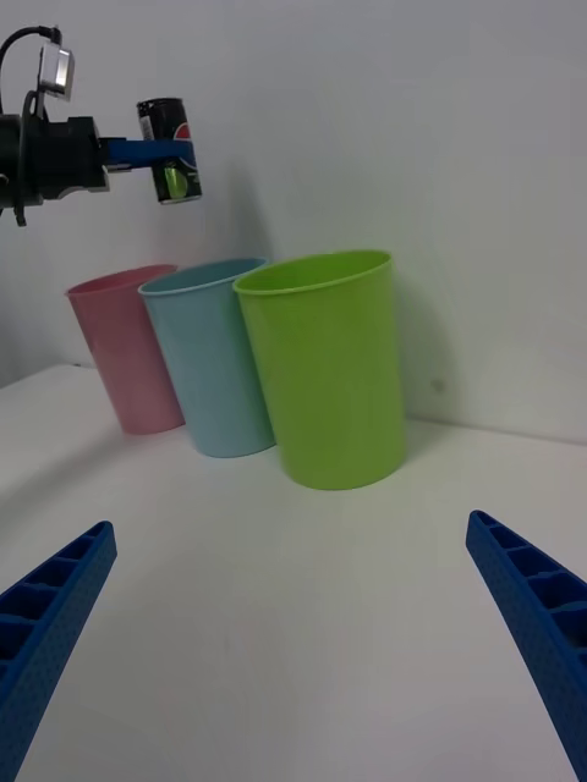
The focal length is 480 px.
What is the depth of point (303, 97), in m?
0.522
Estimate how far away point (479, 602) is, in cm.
36.2
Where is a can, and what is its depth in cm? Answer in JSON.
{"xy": [164, 121], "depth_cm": 50.8}
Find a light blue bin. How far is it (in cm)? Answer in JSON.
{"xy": [210, 354], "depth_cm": 53.9}
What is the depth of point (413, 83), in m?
0.450
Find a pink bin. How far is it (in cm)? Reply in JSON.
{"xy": [122, 347], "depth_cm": 63.5}
